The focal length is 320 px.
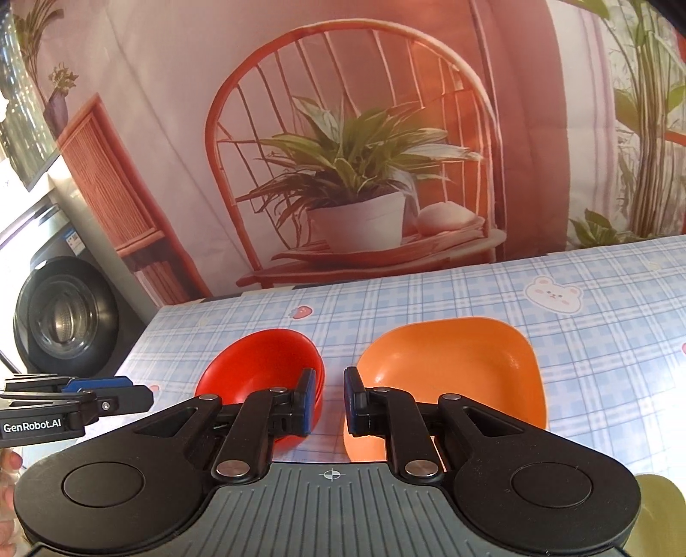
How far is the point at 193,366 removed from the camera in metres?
0.379

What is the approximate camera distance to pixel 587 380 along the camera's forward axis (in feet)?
0.632

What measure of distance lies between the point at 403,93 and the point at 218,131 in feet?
0.835

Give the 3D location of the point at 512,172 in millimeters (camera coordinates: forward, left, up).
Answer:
(368, -257, 176)

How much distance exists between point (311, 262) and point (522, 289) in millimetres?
331

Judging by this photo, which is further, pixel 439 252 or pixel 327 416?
pixel 439 252

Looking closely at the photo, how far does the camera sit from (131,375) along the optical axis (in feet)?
1.346

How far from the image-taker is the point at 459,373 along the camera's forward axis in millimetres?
246

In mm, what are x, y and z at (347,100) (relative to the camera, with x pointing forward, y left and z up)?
(342, -24, 244)

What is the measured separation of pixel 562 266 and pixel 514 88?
22.8cm

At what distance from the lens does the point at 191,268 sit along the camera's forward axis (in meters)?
0.571

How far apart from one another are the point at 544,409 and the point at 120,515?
0.226 m

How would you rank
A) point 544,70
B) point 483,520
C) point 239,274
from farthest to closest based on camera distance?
point 239,274 > point 544,70 > point 483,520

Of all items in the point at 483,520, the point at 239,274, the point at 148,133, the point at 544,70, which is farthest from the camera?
the point at 239,274

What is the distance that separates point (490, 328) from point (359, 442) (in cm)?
13.9

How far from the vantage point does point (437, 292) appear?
0.341 m

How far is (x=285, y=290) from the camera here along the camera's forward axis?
45.9 centimetres

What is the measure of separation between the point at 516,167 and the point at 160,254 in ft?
2.058

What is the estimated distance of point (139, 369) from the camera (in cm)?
41.7

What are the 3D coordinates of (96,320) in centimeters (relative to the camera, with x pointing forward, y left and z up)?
(106.0, 94.8, -9.1)

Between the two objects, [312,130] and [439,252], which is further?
[439,252]

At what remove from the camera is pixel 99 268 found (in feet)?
3.782

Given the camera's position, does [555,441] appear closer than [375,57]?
Yes
